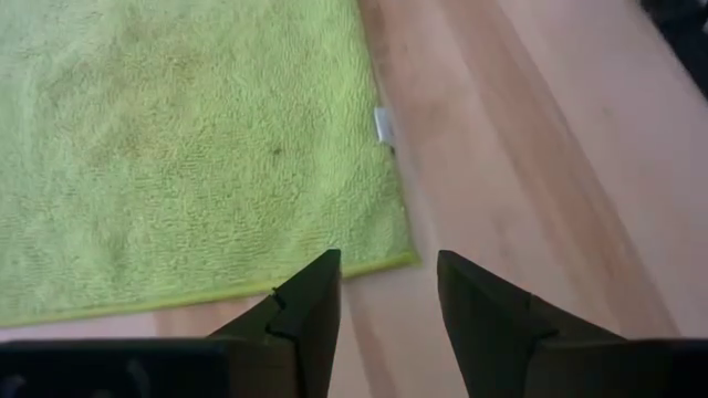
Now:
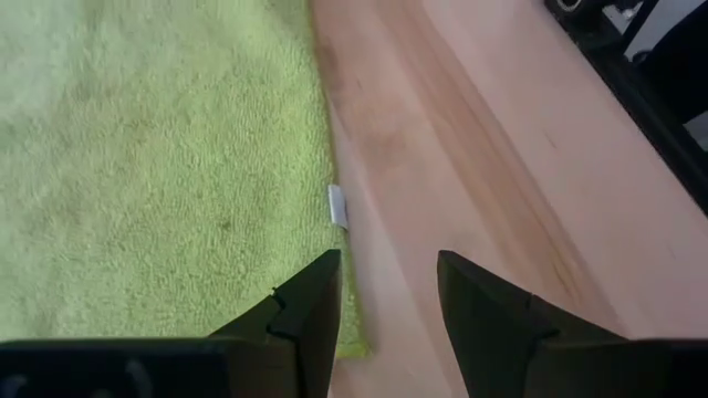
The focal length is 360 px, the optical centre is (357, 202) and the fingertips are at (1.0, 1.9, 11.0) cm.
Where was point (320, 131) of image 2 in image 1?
[363, 56]
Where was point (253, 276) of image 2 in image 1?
[306, 196]
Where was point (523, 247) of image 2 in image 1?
[568, 225]
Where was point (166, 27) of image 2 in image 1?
out of view
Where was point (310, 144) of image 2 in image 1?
[354, 69]
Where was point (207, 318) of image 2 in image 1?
[263, 235]
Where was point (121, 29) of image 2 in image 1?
out of view
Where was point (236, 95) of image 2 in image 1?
[278, 31]
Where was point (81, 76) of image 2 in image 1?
[128, 21]
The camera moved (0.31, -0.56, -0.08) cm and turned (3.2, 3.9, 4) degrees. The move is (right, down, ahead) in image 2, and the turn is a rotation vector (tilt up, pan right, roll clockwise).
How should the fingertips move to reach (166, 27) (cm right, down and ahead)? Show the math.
Same point in image 1: out of view, so can't triangulate
Estimated depth ≈ 21.7 cm
Right of the camera ≈ -11.7 cm
Down from the camera ≈ -10.7 cm
From the fingertips = (right, down, depth) - fingertips = (-11.7, -10.7, 21.7) - (1.0, 1.9, 11.0) = (-12.7, -12.6, 10.7) cm
Would the fingertips close on that exact spot? no
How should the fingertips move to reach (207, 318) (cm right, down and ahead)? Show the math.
Same point in image 1: (263, 235)
Lens distortion: too large to triangulate
Estimated depth ≈ 15.7 cm
Right of the camera = (x - centre x) * depth / focal length = (207 - 357) * 15.7 / 360 = -6.5 cm
Down from the camera = (y - centre y) * depth / focal length = (318 - 202) * 15.7 / 360 = 5.1 cm
From the fingertips = (right, down, depth) - fingertips = (-6.5, 5.1, 15.7) - (1.0, 1.9, 11.0) = (-7.5, 3.2, 4.7) cm
Would the fingertips close on that exact spot? no
